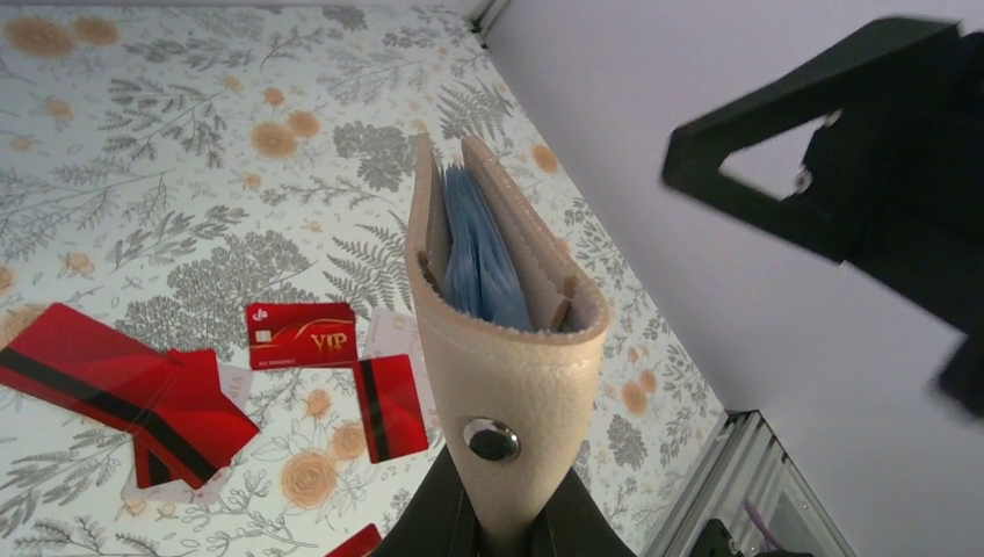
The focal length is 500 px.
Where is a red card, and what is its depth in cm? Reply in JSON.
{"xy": [302, 333], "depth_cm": 41.3}
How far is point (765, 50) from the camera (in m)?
0.575
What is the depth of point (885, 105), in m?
0.125
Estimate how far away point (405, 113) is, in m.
0.590
